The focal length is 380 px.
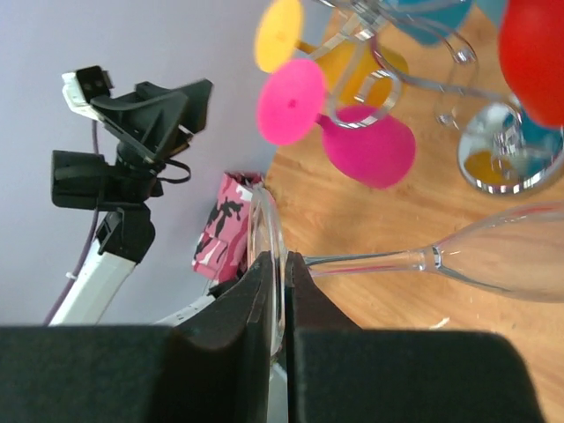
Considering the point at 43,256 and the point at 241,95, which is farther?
the point at 241,95

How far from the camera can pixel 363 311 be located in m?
0.61

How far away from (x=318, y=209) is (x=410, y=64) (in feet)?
1.05

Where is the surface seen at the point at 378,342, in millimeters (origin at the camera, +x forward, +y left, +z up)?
(32, -8, -11)

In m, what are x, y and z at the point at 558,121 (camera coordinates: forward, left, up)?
(0.296, -0.225, 0.073)

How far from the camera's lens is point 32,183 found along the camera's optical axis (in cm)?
74.3

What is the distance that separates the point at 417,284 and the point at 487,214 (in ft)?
0.46

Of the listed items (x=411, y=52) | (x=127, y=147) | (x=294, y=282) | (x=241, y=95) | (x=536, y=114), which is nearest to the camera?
(x=294, y=282)

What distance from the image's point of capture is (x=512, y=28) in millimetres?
257

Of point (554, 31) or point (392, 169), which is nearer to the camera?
point (554, 31)

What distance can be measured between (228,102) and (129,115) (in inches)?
19.09

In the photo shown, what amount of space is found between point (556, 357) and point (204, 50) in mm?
822

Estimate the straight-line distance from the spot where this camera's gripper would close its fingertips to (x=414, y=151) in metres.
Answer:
0.30

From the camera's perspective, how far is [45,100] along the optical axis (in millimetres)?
714

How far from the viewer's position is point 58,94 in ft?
2.37

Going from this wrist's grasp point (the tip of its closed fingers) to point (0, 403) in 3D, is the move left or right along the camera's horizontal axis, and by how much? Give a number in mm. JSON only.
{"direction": "left", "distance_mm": 22}

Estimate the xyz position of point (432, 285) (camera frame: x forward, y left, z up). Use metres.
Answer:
(0.535, -0.216, -0.106)

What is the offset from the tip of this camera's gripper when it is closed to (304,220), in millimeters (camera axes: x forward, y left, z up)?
(638, -47, 0)

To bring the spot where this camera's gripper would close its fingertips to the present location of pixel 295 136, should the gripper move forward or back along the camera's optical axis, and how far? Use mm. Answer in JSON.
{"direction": "forward", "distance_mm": 155}

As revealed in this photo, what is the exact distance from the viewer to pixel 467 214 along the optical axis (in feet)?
1.71

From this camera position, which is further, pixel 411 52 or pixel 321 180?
pixel 321 180

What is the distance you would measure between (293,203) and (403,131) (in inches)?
17.88

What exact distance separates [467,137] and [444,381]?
0.57 m

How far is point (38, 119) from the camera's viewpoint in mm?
717

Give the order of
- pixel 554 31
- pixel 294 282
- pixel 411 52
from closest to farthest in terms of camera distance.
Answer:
pixel 294 282 < pixel 554 31 < pixel 411 52

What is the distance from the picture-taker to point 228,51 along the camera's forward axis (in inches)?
34.09

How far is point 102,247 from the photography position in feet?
1.68
